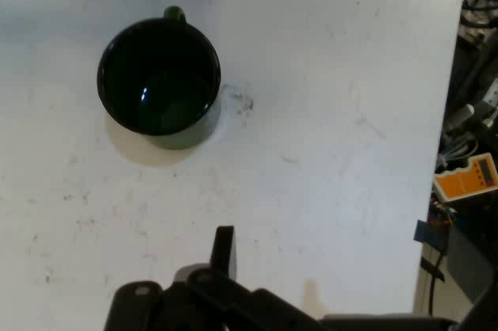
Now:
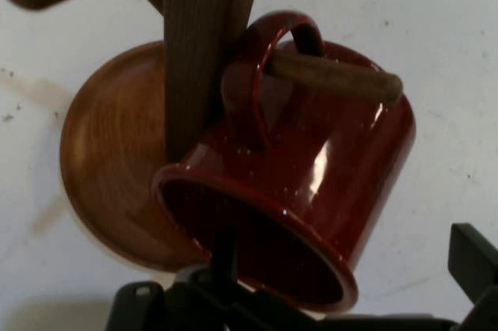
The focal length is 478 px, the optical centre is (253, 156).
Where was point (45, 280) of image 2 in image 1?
[111, 10]
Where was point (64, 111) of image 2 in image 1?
out of view
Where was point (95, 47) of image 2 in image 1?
out of view
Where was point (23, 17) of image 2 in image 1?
out of view
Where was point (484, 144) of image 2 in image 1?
out of view
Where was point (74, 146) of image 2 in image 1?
out of view
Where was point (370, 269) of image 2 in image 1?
out of view
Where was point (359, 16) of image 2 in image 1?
out of view
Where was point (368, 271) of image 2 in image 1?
out of view
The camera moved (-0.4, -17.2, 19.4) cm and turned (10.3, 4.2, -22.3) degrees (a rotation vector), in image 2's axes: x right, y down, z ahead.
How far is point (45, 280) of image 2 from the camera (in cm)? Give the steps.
In image 1: (111, 10)
Lens distortion: small
Corrected for the turn = (111, 10) rotated by (-10.3, -4.2, 22.3) degrees = (129, 48)
Parallax in y = 48 − 280 = -232 px
Pixels from centre = 48 − 156 = -108 px
Depth = (focal length × move down − pixels from centre × move ahead) / parallax = (478 × (-17.2) − (-108) × 19.4) / (-232) = (-8221.6 − (-2095.2)) / (-232) = -6126.4 / (-232) = 26.4 cm
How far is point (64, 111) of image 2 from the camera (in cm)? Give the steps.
In image 1: out of view, so can't triangulate
Depth by eye ≈ 30.2 cm
